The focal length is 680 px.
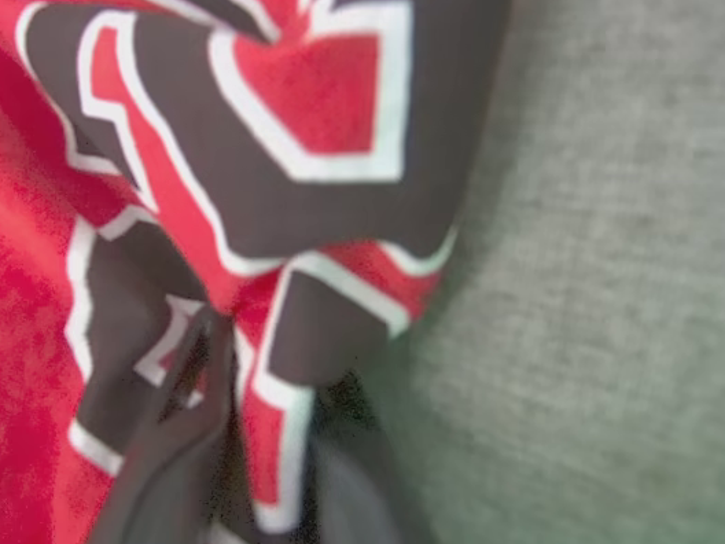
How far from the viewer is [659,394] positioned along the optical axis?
0.071 metres

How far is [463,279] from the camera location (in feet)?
0.263

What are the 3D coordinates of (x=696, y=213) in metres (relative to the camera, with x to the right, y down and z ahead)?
(0.030, -0.005, 0.067)

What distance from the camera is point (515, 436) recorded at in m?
0.080

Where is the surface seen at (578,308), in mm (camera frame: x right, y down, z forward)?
(22, 4, 74)

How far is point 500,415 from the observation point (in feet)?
0.265

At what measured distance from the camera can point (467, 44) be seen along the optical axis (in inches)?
2.55

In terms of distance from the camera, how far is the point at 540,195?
0.244 ft

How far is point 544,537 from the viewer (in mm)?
80

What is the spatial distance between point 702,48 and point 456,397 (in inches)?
1.73

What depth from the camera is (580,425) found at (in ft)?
0.249

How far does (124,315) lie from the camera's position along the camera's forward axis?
8.9 centimetres

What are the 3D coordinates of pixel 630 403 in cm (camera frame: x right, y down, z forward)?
(2.7, 1.3, 7.3)
